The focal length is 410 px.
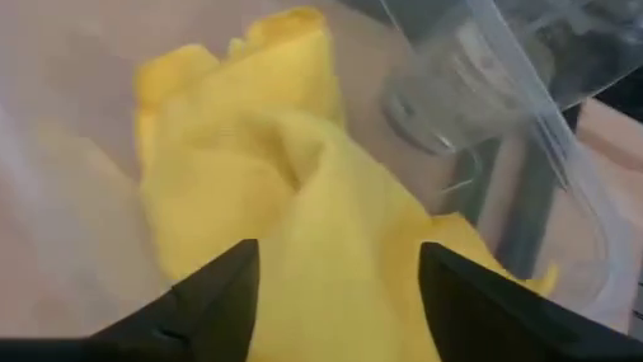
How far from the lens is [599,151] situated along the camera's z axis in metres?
0.344

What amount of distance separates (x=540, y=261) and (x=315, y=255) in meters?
0.232

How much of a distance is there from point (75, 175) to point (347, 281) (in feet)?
0.657

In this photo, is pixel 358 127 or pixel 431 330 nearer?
pixel 431 330

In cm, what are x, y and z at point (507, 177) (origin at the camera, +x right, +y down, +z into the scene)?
(14.5, -0.3, 32.8)

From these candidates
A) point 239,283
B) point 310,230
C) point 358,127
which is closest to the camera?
point 239,283

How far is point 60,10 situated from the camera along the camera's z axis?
274 millimetres

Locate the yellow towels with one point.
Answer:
(278, 234)

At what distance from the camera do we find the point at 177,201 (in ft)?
0.726

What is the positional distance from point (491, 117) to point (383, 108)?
0.363ft

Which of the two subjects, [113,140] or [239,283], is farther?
[113,140]

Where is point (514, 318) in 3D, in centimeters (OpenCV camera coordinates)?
(3.2, 2.3, 6.9)

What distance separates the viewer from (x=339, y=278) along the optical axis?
0.162 m

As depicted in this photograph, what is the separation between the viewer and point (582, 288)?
0.328 m

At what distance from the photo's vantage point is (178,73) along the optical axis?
254 mm

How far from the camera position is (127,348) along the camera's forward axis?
0.040 m

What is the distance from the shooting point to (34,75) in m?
0.264

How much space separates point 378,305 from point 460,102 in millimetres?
123
